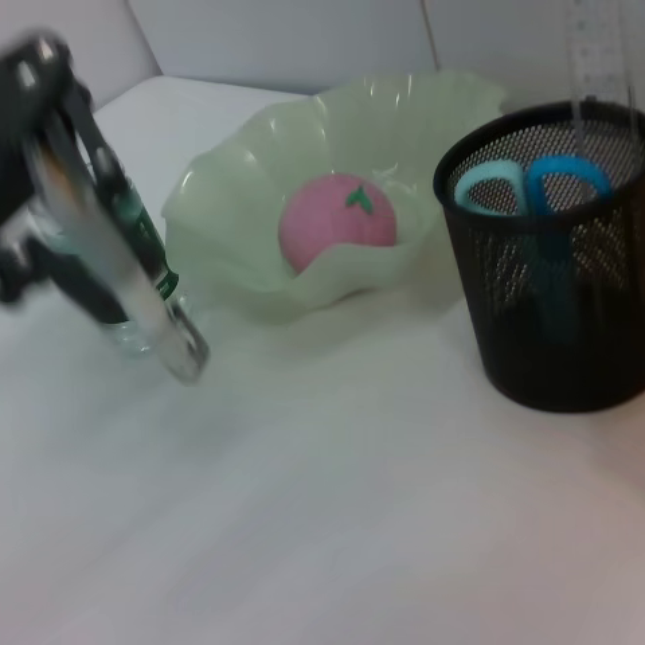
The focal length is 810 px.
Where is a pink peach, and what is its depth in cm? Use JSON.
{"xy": [336, 226], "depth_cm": 43.9}
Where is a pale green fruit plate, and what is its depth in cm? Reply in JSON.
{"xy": [235, 202], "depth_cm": 54.2}
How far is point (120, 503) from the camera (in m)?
0.408
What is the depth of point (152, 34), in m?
0.867
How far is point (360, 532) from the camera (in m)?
0.341
